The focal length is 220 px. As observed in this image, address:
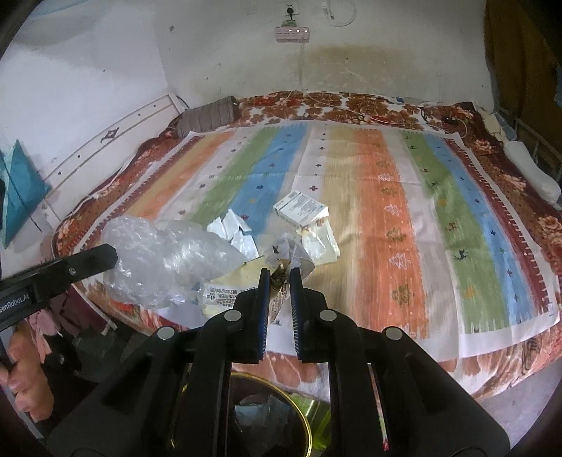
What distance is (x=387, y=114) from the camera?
84.0 cm

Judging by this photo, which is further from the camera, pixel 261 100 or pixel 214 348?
pixel 261 100

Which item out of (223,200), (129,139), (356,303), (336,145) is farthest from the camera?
(129,139)

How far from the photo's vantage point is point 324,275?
34.9 centimetres

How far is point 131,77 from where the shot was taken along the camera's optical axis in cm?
93.0

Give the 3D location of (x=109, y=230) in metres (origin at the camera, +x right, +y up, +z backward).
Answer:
(-0.138, -0.006, -0.135)

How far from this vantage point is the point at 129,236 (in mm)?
142

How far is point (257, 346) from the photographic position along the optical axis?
6.7 centimetres

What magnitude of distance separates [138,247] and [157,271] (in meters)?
0.03

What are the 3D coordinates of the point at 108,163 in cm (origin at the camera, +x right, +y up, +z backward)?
(-94.9, 32.7, -89.4)

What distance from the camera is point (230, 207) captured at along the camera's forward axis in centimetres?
53.5

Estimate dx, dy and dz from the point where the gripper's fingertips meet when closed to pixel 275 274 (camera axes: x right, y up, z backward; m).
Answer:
(-0.003, 0.005, -0.001)

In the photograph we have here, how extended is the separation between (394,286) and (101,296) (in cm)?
69.0

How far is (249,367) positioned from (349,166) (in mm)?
554

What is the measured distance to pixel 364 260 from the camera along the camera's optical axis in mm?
359

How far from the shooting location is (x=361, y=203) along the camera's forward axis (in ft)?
1.54

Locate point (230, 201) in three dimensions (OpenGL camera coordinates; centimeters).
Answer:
(-12.6, 5.6, -55.2)

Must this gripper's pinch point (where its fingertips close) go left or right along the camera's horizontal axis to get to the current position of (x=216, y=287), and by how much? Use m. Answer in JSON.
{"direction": "left", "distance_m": 0.042}

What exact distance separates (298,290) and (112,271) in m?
0.14

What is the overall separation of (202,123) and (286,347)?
118.8cm

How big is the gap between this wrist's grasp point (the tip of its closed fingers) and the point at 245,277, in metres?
0.03

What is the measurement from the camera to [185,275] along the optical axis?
0.15 m

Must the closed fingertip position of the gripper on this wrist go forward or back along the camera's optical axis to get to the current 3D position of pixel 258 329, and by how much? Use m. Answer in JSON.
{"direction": "back", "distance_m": 0.056}

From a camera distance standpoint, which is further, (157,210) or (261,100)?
(261,100)

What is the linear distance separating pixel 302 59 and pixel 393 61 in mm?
499

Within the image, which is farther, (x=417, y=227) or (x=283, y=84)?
(x=283, y=84)

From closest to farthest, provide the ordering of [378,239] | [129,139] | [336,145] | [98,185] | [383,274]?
[383,274] → [378,239] → [336,145] → [98,185] → [129,139]
